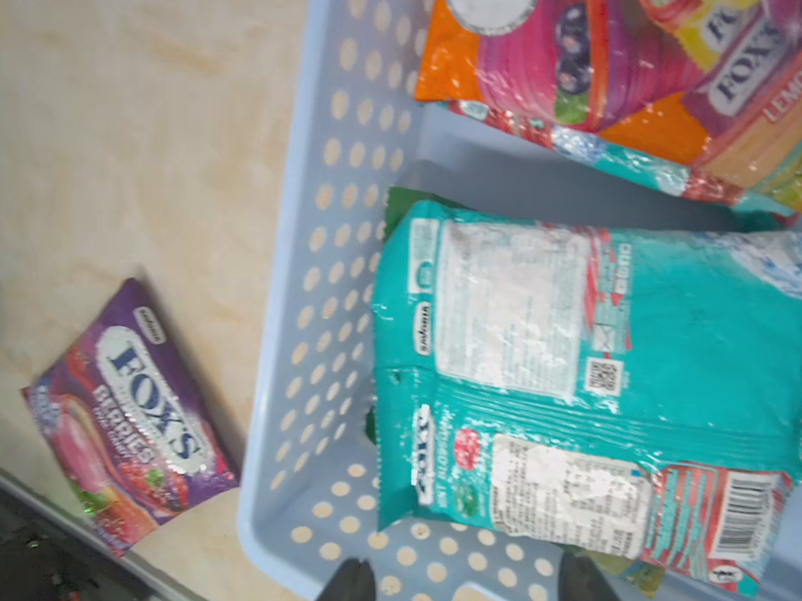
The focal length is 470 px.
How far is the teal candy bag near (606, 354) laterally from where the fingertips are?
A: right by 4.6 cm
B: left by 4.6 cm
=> A
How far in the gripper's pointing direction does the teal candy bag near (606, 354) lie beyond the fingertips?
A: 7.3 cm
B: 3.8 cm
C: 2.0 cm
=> A
